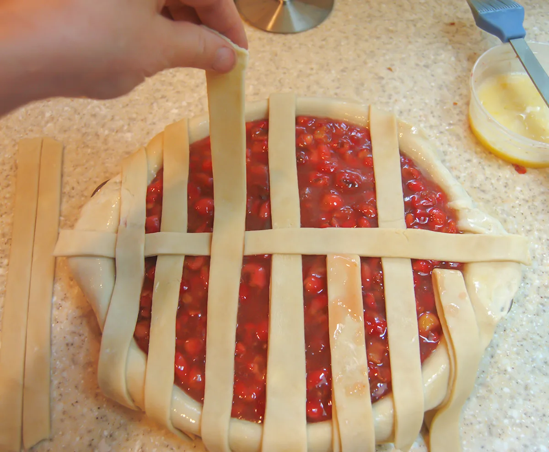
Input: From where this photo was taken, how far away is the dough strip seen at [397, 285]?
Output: around 42.3cm
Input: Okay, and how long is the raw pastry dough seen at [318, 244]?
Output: around 27.7cm
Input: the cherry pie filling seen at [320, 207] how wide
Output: around 19.1cm
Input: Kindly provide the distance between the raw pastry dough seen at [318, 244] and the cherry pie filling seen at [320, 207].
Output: around 2.9cm
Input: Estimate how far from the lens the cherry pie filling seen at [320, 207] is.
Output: around 45.1cm
